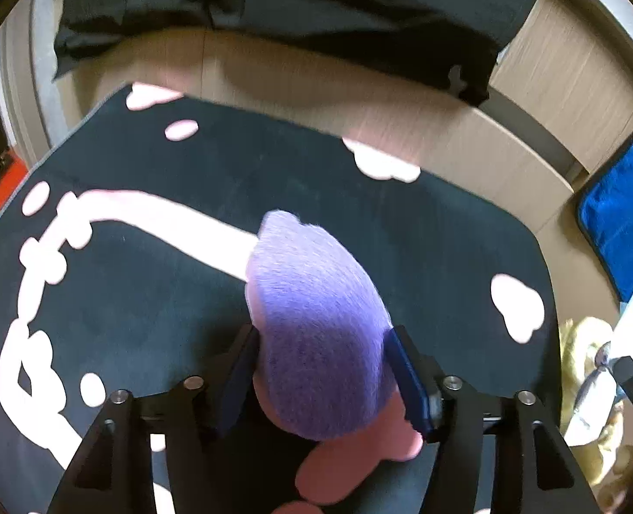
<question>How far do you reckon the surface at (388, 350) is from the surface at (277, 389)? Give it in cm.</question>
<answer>4.9</answer>
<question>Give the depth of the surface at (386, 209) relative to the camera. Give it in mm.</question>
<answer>209</answer>
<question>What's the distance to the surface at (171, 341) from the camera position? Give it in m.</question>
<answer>0.124</answer>
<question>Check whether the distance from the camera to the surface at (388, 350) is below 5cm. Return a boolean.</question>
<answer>False</answer>
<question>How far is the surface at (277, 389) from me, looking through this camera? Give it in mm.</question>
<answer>100</answer>
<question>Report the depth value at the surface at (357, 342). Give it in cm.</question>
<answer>10.7</answer>
